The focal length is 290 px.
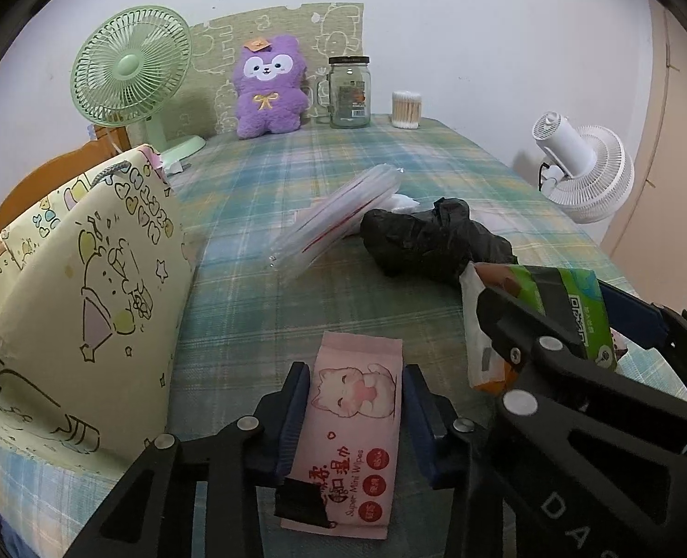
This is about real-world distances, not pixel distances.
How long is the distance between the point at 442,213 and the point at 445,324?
0.064m

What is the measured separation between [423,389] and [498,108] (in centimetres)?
75.5

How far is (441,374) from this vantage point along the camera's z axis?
127 mm

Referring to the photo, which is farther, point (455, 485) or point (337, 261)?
point (337, 261)

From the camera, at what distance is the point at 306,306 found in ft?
0.531

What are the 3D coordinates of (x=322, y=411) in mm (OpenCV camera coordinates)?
(-9, 54, 108)

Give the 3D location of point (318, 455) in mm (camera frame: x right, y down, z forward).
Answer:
(-10, 68, 95)

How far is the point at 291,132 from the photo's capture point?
47.2cm

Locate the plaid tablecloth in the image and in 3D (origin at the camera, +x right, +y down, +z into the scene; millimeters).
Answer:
(266, 232), at (-61, -38, 221)

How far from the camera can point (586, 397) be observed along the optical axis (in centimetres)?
4.5

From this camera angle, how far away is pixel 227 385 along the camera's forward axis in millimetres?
126

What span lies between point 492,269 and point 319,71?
0.587 metres

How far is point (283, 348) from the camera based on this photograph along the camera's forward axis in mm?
142

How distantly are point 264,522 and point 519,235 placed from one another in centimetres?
26.4

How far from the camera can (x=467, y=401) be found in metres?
0.115

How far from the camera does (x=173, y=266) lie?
14.5 cm

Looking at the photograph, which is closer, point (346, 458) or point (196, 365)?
point (346, 458)

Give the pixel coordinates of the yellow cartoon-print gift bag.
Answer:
(72, 297)

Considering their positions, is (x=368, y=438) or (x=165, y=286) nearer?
(x=368, y=438)

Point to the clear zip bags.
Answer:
[335,214]
